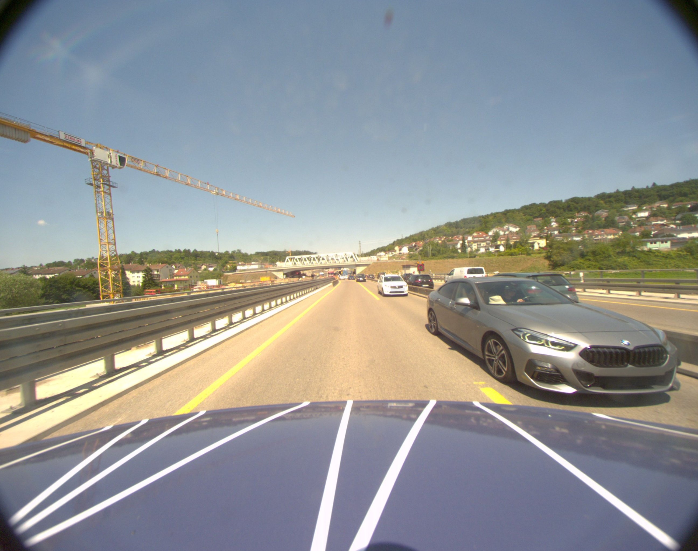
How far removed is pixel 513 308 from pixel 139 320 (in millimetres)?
6654

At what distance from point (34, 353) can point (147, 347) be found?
60.2 inches

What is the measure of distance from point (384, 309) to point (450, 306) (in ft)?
20.9

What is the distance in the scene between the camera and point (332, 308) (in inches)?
486

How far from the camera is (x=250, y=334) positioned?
24.2 feet

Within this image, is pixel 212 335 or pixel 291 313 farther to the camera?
pixel 291 313

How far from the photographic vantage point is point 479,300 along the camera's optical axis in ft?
20.1

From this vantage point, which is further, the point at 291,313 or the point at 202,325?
the point at 291,313

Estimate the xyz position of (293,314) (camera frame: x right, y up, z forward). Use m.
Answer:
(-2.52, -1.62, 10.85)

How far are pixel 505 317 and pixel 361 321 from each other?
17.0ft

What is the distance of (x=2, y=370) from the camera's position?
2.55 m

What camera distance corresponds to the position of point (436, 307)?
5649mm

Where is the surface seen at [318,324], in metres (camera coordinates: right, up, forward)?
(-1.11, -1.61, 8.58)

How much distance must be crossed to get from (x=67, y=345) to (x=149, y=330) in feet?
4.00

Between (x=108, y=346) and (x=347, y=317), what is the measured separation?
695 centimetres

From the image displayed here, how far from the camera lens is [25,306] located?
161 feet

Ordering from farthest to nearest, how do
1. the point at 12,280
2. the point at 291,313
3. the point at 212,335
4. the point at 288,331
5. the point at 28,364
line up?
the point at 12,280 → the point at 291,313 → the point at 288,331 → the point at 212,335 → the point at 28,364

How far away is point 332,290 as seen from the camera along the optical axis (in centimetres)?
2709

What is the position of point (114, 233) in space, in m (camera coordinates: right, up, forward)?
(-42.94, 8.11, 44.59)

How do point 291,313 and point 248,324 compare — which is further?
point 291,313

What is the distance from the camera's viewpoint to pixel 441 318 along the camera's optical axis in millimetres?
5182

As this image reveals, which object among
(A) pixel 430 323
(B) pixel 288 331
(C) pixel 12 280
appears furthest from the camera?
(C) pixel 12 280

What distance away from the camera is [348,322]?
28.5 feet
